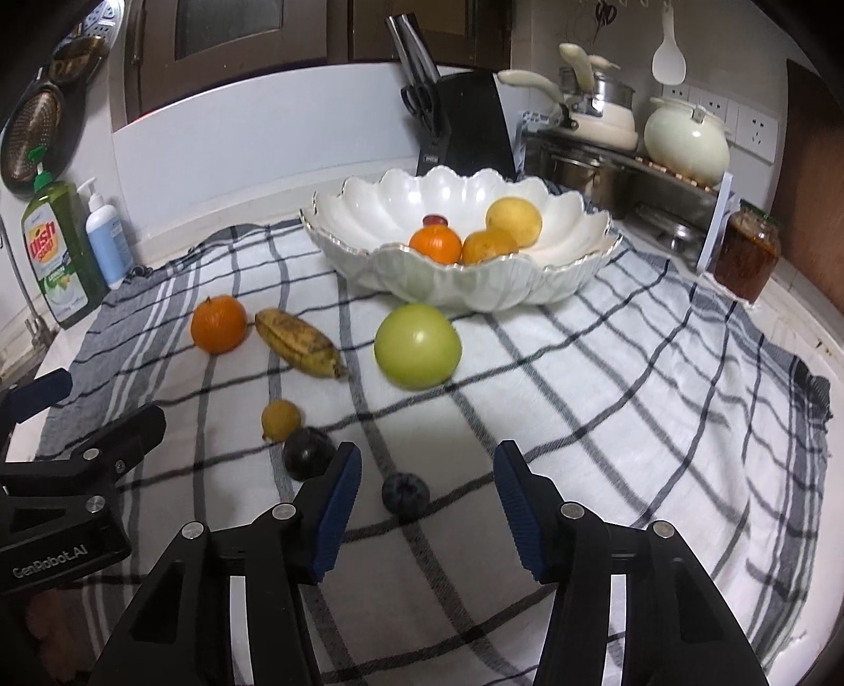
Q1. In a y-up frame laid over the photo, is the y component of the offset vector from the green apple toward the blueberry negative or positive?
A1. Negative

Q2. If each object's y is its pixel distance from the top edge of the image, which is farther from zero, the green apple or the blueberry?
A2. The blueberry

Q3. If a tool must reach the small tan fruit at [281, 419] from the side facing the green apple, is that left or right, from the camera's view?
A3. Right

Q4. If someone assumed the blueberry was exactly as large as the green apple, would they underestimate or overestimate the size of the blueberry?
A4. Overestimate

